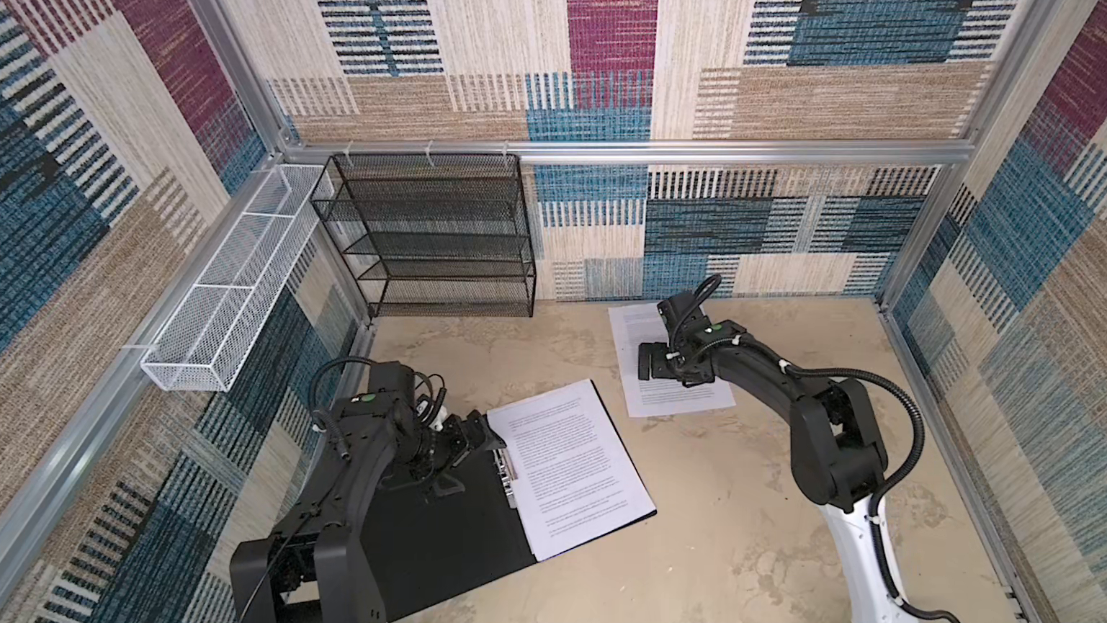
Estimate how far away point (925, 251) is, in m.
1.125
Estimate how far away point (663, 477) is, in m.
0.957
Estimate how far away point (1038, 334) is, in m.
0.839
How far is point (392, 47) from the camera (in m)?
0.833
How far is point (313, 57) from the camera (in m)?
0.846
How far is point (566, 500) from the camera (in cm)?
93.6
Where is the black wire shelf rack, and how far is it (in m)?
(421, 235), 1.123 m
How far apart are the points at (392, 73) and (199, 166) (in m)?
0.312
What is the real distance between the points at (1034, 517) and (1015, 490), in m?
0.051
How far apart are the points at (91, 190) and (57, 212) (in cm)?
5.4
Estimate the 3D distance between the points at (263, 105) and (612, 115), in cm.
56.5
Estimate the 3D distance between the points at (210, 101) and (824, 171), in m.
1.021
